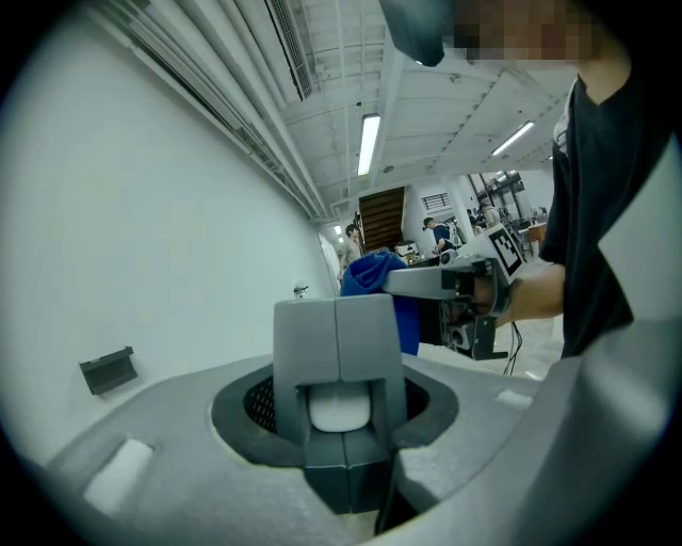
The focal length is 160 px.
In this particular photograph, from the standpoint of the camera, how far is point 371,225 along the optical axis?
4.394 meters

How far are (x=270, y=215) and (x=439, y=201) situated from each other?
3.852m

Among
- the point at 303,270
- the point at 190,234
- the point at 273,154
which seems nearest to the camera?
the point at 190,234

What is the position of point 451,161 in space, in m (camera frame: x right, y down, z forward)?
(2.629, -2.492, 2.814)

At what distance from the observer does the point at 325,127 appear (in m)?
1.609

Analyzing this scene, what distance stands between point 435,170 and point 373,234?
7.574ft

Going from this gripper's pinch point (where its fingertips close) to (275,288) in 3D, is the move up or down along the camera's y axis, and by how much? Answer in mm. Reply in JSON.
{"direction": "down", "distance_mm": 113}

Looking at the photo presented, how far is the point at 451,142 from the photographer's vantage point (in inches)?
86.75

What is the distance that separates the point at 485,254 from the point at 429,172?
4294mm

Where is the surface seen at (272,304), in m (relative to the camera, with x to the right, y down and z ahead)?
(-0.537, 0.286, 1.288)

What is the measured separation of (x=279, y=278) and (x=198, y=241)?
0.916 m

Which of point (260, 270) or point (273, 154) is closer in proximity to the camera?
point (260, 270)

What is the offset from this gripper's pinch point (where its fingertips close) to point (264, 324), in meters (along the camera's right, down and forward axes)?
(-0.528, 0.343, 0.979)

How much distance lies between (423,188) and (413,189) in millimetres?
244

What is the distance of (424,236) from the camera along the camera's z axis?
3587mm

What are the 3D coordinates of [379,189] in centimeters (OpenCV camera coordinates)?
(98.1, -182.9, 334.8)

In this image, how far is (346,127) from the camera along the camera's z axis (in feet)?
4.743

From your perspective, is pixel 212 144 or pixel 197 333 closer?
pixel 197 333

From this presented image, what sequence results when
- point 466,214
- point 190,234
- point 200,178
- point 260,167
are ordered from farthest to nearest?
point 466,214 > point 260,167 > point 200,178 > point 190,234

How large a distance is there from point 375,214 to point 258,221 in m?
3.470

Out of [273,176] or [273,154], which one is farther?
[273,176]

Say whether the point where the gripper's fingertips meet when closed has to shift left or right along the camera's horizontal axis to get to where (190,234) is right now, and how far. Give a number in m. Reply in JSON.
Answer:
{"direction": "left", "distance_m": 0.764}

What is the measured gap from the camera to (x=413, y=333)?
0.158 metres

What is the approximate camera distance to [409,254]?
3954 millimetres

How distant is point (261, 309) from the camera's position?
1114mm

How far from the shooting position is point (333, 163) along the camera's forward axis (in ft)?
7.882

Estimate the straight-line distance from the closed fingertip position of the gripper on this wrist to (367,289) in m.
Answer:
0.052
